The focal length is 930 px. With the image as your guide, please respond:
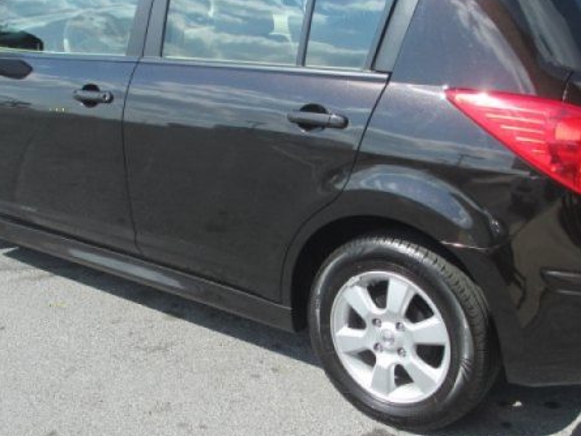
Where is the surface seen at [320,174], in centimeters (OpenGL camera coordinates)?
(10, 15, -322)

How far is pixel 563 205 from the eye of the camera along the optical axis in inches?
110

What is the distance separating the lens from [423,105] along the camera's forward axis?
2.99 m

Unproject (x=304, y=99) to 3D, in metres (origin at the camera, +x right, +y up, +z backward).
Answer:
(0.05, 0.41, -3.24)

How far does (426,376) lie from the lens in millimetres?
3211

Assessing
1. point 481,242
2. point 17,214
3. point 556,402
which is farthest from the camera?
point 17,214

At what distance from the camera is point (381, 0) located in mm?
3156

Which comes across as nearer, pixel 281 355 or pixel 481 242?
pixel 481 242

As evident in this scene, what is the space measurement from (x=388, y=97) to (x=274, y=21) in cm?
62

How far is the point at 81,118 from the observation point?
154 inches

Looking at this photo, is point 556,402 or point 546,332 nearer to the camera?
point 546,332

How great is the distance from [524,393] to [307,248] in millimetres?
1026

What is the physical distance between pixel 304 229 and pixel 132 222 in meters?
0.92

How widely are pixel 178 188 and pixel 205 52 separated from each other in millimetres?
540

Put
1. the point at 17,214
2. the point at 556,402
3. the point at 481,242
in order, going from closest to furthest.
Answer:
1. the point at 481,242
2. the point at 556,402
3. the point at 17,214

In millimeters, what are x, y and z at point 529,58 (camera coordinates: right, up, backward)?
(742, 496, -2869)

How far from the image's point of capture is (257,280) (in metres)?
3.58

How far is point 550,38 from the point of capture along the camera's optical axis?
114 inches

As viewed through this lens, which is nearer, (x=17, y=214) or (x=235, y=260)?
(x=235, y=260)

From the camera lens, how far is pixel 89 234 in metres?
4.15

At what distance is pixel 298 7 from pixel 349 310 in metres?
1.11

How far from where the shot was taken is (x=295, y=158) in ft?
10.7

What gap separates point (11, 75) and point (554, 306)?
2655mm
